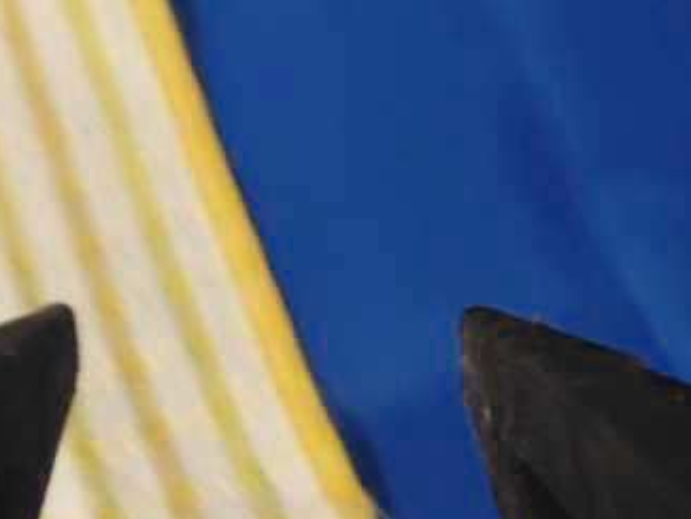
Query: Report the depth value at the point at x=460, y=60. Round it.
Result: Around 30 centimetres
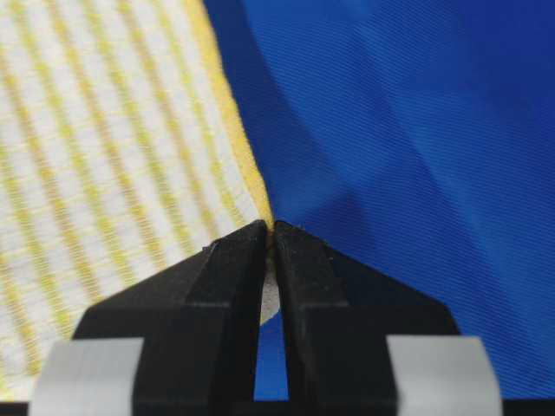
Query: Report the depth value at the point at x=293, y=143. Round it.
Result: Around 23 centimetres
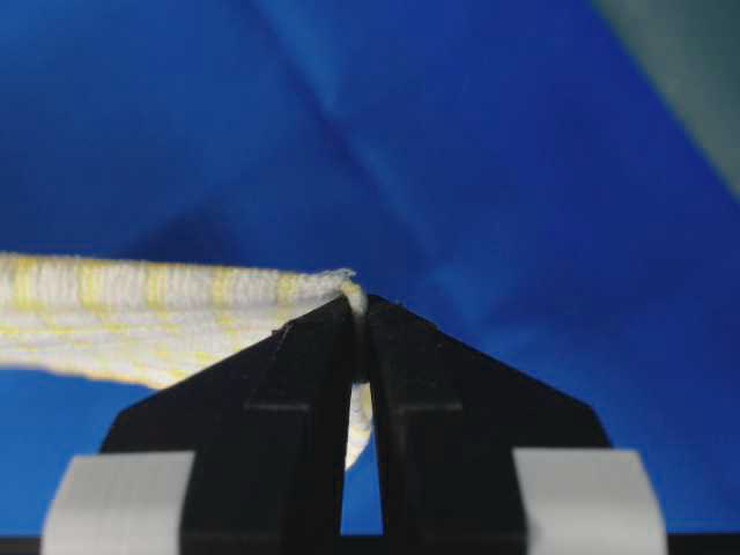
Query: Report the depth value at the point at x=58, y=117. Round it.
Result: Around 34 centimetres
